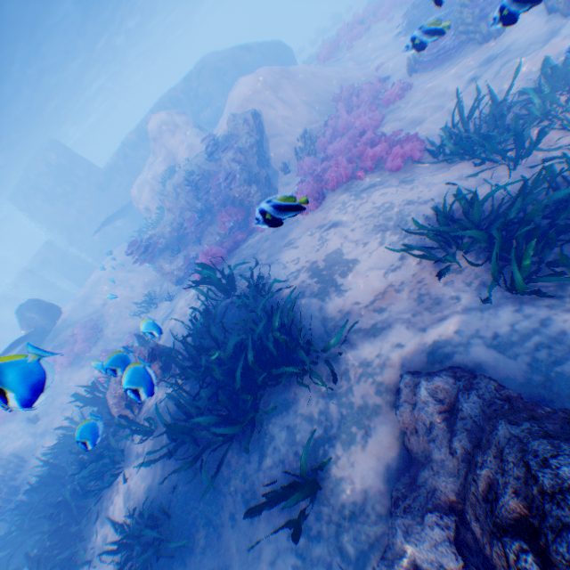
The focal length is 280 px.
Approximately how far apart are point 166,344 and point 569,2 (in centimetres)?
1475

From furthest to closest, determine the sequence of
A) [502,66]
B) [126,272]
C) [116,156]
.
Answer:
[116,156] → [126,272] → [502,66]

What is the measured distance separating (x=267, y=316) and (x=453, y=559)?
16.1 feet

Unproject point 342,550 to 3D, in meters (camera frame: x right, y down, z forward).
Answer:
(0.82, 3.80, 4.07)

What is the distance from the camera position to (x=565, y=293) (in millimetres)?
4051

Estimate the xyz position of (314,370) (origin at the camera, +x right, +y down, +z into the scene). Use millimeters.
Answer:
(543, 1564, 5188)

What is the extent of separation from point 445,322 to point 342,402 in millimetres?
2146

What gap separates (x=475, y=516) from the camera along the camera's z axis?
2.58 meters

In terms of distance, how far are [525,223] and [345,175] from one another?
5.37 meters

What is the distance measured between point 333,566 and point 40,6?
2580 cm

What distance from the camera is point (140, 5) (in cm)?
2536

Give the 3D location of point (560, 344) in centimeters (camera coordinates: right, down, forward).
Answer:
(358, 77, 371)

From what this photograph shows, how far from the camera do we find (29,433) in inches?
479

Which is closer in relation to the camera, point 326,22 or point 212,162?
point 212,162

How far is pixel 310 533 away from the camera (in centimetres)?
432

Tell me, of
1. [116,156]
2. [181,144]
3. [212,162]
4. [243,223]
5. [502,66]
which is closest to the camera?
[502,66]

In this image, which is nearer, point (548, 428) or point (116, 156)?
point (548, 428)

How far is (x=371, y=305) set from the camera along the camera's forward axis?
5.70 meters

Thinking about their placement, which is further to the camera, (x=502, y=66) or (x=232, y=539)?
(x=502, y=66)

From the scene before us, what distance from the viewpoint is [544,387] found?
139 inches

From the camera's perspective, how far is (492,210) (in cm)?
541

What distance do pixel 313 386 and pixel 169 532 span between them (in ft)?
11.9

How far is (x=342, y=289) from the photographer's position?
6387 mm
